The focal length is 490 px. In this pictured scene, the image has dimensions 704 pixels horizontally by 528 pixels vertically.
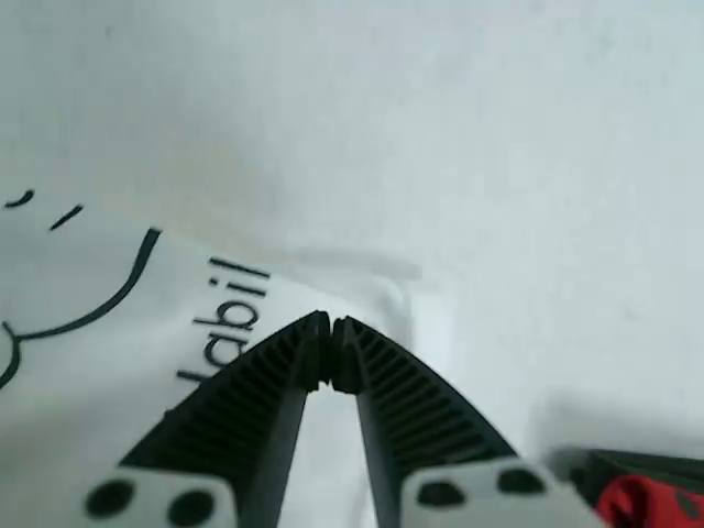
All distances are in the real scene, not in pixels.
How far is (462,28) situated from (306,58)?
0.060 m

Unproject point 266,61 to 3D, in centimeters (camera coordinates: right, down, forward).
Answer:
(-3.4, -7.2, 17.5)

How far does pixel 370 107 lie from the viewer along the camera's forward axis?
7.16 inches

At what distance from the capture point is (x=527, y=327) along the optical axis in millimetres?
195

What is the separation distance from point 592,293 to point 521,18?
0.111 metres

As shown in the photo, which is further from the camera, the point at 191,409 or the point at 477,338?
the point at 477,338

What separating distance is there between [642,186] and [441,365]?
109mm

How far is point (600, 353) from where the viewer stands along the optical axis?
20.0 centimetres

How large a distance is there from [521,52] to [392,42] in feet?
0.167

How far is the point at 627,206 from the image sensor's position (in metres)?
0.200

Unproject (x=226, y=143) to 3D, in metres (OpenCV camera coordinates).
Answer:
(-0.048, -0.042, 0.174)

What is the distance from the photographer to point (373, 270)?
0.604 ft

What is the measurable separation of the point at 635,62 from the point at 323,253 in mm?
147

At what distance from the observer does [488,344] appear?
193mm

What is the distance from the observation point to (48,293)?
166 mm

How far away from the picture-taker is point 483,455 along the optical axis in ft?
0.277

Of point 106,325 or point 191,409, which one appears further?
point 106,325

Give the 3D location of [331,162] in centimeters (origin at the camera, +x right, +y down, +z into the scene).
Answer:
(-1.1, -3.7, 18.0)

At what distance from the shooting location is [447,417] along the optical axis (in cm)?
9.5

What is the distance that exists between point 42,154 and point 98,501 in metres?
0.135

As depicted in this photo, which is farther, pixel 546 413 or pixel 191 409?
pixel 546 413
